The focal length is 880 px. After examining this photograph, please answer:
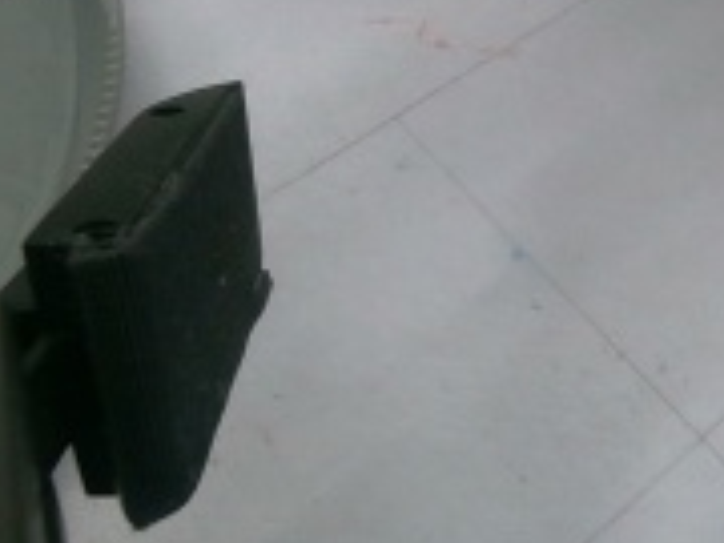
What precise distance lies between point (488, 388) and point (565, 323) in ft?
0.07

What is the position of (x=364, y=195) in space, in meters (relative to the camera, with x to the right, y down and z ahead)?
(0.001, -0.016, 0.185)

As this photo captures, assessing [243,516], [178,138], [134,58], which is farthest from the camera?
[134,58]

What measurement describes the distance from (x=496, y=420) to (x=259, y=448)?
43 mm

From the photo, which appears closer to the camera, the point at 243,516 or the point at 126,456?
the point at 126,456

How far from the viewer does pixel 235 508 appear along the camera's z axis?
0.514 ft

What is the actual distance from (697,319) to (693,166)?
0.04m

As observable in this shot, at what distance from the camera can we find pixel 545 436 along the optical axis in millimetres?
158

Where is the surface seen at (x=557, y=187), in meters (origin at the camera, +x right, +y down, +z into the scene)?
(0.042, -0.018, 0.182)

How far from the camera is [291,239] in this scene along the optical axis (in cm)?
18.1

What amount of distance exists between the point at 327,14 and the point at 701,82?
0.09 meters

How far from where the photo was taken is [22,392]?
7.4 centimetres

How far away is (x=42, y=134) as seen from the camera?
19.6cm

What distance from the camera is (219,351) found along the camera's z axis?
10.0cm

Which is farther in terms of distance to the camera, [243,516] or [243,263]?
[243,516]

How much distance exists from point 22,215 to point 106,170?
103 mm

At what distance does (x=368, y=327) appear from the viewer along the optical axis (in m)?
0.17

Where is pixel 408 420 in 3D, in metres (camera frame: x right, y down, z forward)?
(0.009, 0.027, 0.161)

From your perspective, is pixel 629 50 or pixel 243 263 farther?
pixel 629 50

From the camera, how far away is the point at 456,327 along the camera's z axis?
0.556 ft

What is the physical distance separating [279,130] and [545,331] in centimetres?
7.3

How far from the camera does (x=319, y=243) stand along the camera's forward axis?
0.590 feet

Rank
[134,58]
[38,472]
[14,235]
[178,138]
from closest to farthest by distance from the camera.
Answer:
[38,472] < [178,138] < [14,235] < [134,58]
